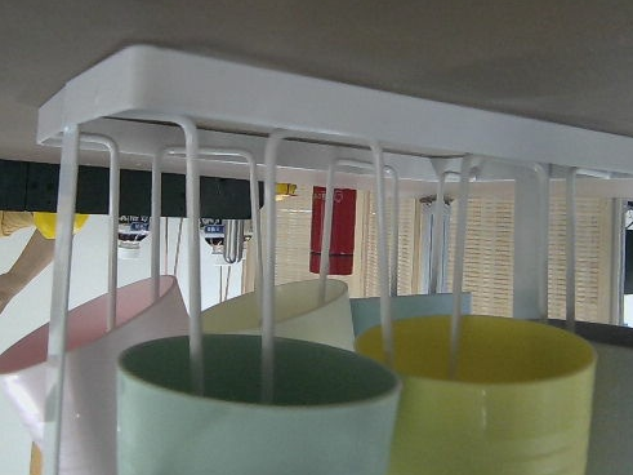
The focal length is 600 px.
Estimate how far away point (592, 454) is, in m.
0.20
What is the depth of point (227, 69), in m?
0.14
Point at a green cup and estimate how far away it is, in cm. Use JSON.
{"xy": [261, 418], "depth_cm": 12.5}
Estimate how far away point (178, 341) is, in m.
0.18
